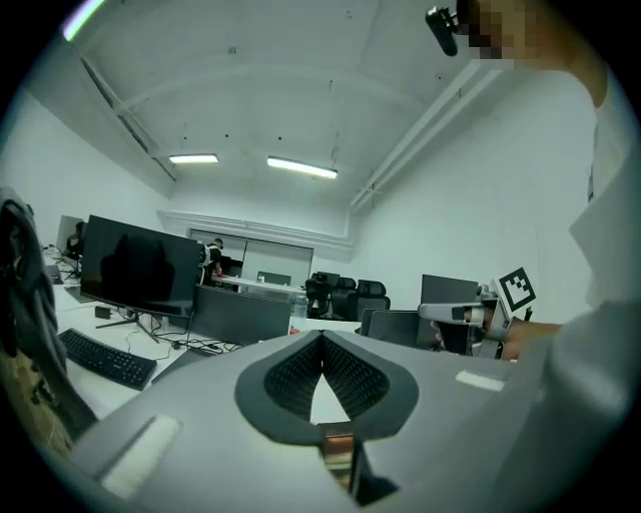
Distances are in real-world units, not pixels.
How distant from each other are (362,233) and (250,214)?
281.9 cm

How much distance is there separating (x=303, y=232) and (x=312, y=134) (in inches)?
76.50

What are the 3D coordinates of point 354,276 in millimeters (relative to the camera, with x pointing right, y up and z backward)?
(819, -502, -3557)

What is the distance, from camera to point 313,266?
3.793 meters

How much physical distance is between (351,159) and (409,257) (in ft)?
6.904

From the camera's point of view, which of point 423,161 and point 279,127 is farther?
point 279,127

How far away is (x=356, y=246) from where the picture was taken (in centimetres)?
380.3

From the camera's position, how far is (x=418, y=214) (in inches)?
71.79

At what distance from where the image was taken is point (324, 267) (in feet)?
12.541

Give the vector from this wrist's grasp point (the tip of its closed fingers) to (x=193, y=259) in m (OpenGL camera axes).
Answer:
(-0.553, 0.037, -0.429)

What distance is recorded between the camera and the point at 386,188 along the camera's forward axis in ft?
9.100

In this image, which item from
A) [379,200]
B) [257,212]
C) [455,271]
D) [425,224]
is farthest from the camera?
[257,212]

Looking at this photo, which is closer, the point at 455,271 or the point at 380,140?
the point at 455,271

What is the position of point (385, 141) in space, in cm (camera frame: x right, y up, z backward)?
(109.0, 190.7, -205.8)

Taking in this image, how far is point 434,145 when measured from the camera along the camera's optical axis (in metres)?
1.523

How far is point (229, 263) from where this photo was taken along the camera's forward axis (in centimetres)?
327.1

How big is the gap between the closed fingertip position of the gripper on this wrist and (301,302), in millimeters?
788

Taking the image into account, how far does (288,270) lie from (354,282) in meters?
1.963

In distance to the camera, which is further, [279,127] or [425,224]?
[279,127]

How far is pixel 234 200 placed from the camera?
350.2 cm

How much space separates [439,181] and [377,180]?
1.259 metres

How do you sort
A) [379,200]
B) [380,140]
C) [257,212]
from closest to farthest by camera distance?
[380,140], [379,200], [257,212]

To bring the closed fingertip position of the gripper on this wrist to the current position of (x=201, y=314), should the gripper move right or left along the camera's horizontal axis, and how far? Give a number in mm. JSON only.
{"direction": "left", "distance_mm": 572}

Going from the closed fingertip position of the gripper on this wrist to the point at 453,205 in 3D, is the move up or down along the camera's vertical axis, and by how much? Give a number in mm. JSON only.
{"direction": "up", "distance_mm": 587}

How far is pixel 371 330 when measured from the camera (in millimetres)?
695

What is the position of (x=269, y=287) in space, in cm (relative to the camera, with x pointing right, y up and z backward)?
(-103.4, -65.7, -298.5)

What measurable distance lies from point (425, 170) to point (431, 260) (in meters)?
1.296
